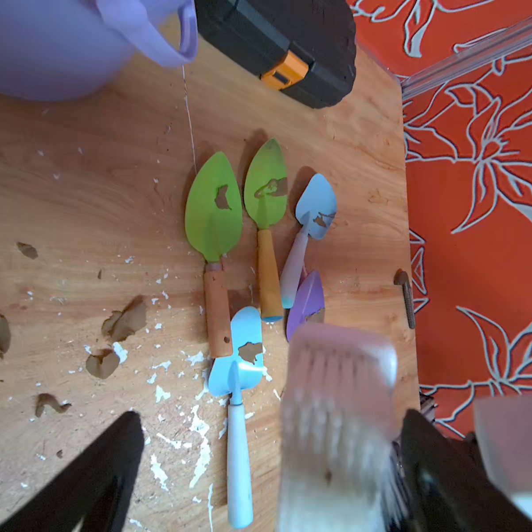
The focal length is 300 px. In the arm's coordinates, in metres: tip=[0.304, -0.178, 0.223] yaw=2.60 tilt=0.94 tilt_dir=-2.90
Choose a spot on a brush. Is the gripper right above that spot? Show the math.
Brush: at (340, 479)
Going straight down, the gripper lands at: (266, 426)
Error right in the image ≈ 0.007 m
Error up in the image ≈ -0.009 m
Image right, in the arm's axes = (cos(yaw), sin(yaw)) = (cos(2.60), sin(2.60)) = (-0.857, 0.516)
Image up, in the arm's axes = (-sin(yaw), cos(yaw)) = (-0.516, -0.857)
Move = error right × image right + error up × image up = 0.007 × (-0.857, 0.516) + (-0.009) × (-0.516, -0.857) = (-0.001, 0.011) m
New position = tip + move = (0.304, -0.178) + (-0.001, 0.011) = (0.303, -0.167) m
Length of the move = √((-0.001)² + 0.011²) = 0.011 m
Lined up (within 0.02 m)? 0.011 < 0.02, so yes
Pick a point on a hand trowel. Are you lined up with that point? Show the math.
Hand trowel: at (213, 205)
Going straight down, the gripper lands at: (266, 426)
Error right in the image ≈ 0.104 m (as if seen from straight overhead; perspective puts the point's pixel left of the landing spot)
Error up in the image ≈ 0.133 m
Image right, in the arm's axes = (cos(yaw), sin(yaw)) = (cos(2.60), sin(2.60)) = (-0.857, 0.516)
Image up, in the arm's axes = (-sin(yaw), cos(yaw)) = (-0.516, -0.857)
Move = error right × image right + error up × image up = 0.104 × (-0.857, 0.516) + 0.133 × (-0.516, -0.857) = (-0.158, -0.060) m
New position = tip + move = (0.304, -0.178) + (-0.158, -0.060) = (0.146, -0.238) m
Length of the move = √((-0.158)² + (-0.060)²) = 0.169 m
Lined up (within 0.02 m)? 0.169 ≥ 0.02, so no
